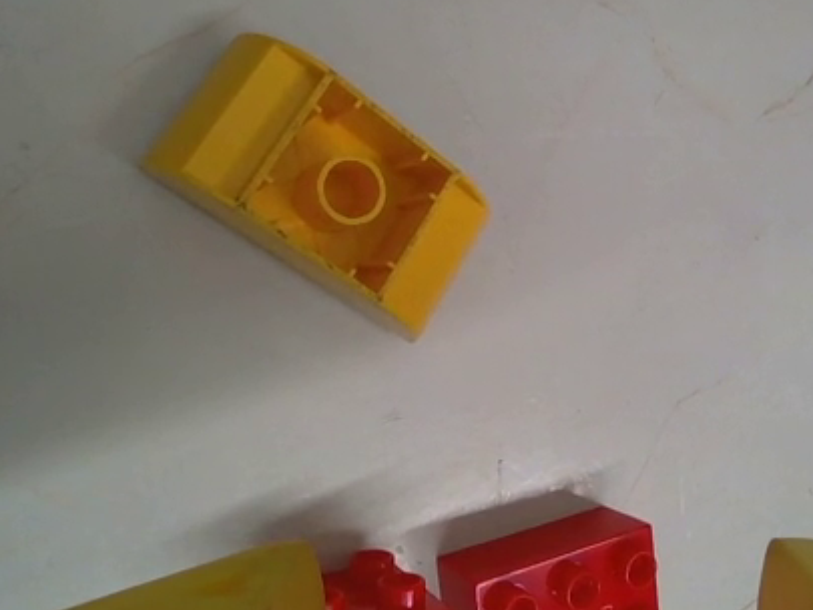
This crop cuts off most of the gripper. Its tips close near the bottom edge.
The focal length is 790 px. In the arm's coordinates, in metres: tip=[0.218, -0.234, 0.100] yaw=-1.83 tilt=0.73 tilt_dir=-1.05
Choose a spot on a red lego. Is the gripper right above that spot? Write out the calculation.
Red lego: at (555, 604)
Going straight down, the gripper lands at: (321, 469)
Error right in the picture ≈ 0.046 m
Error up in the picture ≈ -0.031 m
Picture right, in the arm's axes = (cos(yaw), sin(yaw)) = (cos(-1.83), sin(-1.83)) = (-0.256, -0.967)
Picture up, in the arm's axes = (-sin(yaw), cos(yaw)) = (0.967, -0.256)
Move = error right * picture right + error up * picture up = 0.046 * (-0.256, -0.967) + (-0.031) * (0.967, -0.256) = (-0.042, -0.037) m
Target = tip + move = (0.218, -0.234) + (-0.042, -0.037) = (0.176, -0.271) m
Distance to move = sqrt((-0.042)^2 + (-0.037)^2) = 0.056 m
Lined up (within 0.02 m)? 0.056 >= 0.02, so no
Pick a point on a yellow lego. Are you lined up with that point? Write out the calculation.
Yellow lego: at (278, 147)
Going straight down, the gripper lands at: (321, 469)
Error right in the picture ≈ -0.015 m
Error up in the picture ≈ 0.062 m
Picture right, in the arm's axes = (cos(yaw), sin(yaw)) = (cos(-1.83), sin(-1.83)) = (-0.256, -0.967)
Picture up, in the arm's axes = (-sin(yaw), cos(yaw)) = (0.967, -0.256)
Move = error right * picture right + error up * picture up = -0.015 * (-0.256, -0.967) + 0.062 * (0.967, -0.256) = (0.064, -0.001) m
Target = tip + move = (0.218, -0.234) + (0.064, -0.001) = (0.282, -0.235) m
Distance to move = sqrt(0.064^2 + (-0.001)^2) = 0.064 m
Lined up (within 0.02 m)? 0.064 >= 0.02, so no
